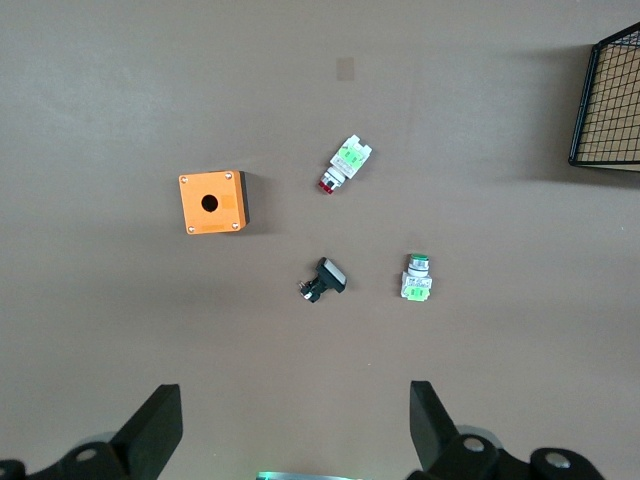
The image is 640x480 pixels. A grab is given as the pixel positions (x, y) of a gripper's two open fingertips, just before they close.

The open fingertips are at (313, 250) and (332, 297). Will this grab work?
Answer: Yes

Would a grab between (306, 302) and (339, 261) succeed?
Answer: Yes

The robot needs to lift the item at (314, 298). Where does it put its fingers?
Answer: [[308, 261], [343, 295]]

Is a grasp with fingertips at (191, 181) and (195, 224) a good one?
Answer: No

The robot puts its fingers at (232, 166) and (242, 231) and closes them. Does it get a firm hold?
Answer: Yes

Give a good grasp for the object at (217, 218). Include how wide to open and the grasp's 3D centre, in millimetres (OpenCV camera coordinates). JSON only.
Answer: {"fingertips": [[208, 168], [225, 232]], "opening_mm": 89, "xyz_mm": [-143, -59, 523]}

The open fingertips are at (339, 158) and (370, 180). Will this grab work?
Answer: No

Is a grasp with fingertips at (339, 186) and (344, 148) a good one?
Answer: No

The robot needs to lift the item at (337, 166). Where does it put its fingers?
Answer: [[327, 152], [359, 178]]

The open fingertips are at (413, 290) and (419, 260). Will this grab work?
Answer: No

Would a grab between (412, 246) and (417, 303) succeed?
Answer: Yes

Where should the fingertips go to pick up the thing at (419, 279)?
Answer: [[395, 273], [435, 277]]

